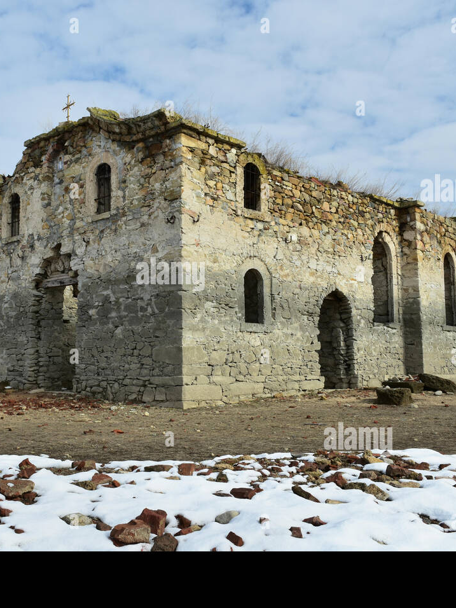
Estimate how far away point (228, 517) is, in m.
3.385
